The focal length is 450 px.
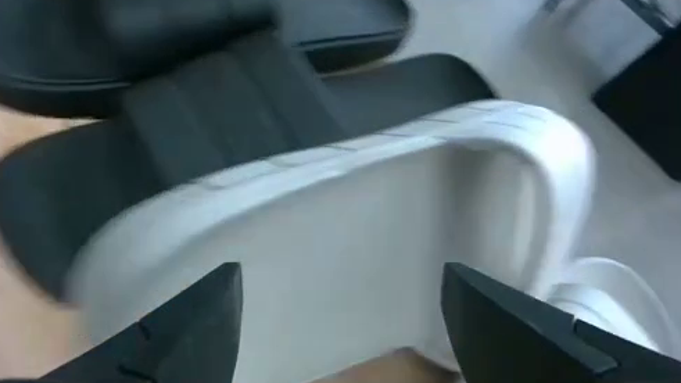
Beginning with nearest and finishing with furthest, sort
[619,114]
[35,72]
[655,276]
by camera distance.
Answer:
[35,72], [655,276], [619,114]

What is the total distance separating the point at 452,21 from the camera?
2.367 meters

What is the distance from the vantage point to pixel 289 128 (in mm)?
190

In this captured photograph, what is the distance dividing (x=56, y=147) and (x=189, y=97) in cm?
6.0

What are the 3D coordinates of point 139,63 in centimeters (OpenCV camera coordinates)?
(-8.9, -5.7, 19.4)

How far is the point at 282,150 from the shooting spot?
0.610 feet

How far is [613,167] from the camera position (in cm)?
218.3

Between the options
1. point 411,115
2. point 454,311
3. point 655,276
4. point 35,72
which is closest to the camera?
point 454,311

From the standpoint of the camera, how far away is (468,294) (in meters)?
0.093

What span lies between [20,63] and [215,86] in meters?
0.085

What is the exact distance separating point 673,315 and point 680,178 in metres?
0.755

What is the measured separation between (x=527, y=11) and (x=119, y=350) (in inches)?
119.35

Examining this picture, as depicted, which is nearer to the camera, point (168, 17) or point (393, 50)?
point (168, 17)

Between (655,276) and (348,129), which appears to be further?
(655,276)

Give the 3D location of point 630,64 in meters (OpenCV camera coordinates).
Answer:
(1.365, -0.597, 2.216)

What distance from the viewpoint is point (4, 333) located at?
286mm

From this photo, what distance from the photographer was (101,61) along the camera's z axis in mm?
197

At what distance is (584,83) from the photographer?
2.480 meters

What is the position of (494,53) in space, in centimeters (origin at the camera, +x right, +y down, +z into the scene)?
(77.4, -69.6, 234.4)

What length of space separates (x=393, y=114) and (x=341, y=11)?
0.283 ft

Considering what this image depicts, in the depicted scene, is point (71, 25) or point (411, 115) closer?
point (71, 25)

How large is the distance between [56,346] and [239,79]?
0.237 meters

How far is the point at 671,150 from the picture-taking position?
2210 millimetres
